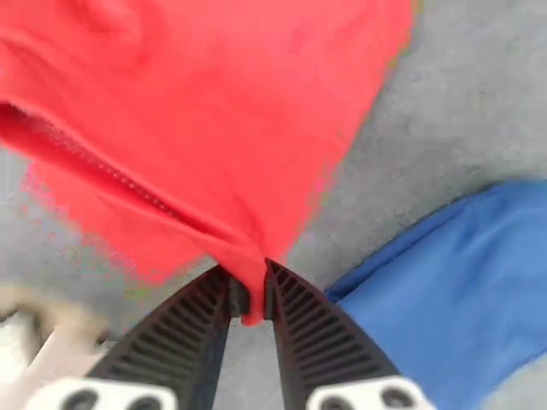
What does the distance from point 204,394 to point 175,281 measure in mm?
167

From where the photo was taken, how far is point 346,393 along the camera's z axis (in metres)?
0.073

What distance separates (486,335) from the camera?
0.281m

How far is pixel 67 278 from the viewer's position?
0.244 m

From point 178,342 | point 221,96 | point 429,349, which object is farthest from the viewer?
point 429,349

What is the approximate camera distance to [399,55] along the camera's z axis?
9.61 inches

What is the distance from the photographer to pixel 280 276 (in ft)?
0.413

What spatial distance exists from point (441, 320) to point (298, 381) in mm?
228

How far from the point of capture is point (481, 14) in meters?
0.247

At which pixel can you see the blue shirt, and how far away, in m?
(444, 289), 0.267 m

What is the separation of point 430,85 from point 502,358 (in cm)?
20.2

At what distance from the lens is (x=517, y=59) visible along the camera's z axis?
0.259 metres

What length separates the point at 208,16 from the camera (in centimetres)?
20.1

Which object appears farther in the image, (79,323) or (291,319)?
(79,323)

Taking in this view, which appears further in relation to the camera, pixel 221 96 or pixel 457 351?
pixel 457 351

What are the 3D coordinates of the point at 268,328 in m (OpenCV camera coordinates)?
(-0.001, 0.091, 0.277)

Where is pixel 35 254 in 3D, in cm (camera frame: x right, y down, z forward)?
(-14.3, 3.2, 23.7)

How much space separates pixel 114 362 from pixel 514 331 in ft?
0.967
